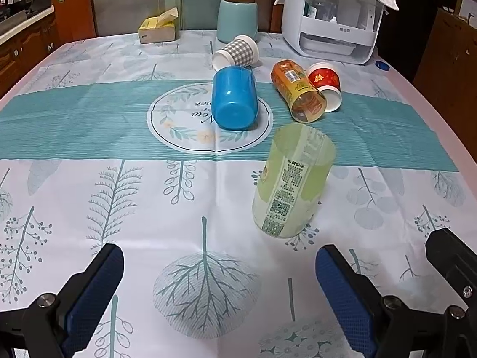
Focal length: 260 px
Treating the image as a 2D array with row 0 at the bottom, is the pale green translucent cup located at 291,183 in a lower-numbered row than the red paper cup located at 322,75?
Answer:
yes
If the tissue box located at 155,29 must leave the photo by the nearest side, which way does it travel, right or left?
Answer:
left
If the rule is 'grab the pale green translucent cup located at 291,183 unless it is closer to the camera than the red paper cup located at 322,75', should the pale green translucent cup located at 291,183 be grabbed?
Answer:
no
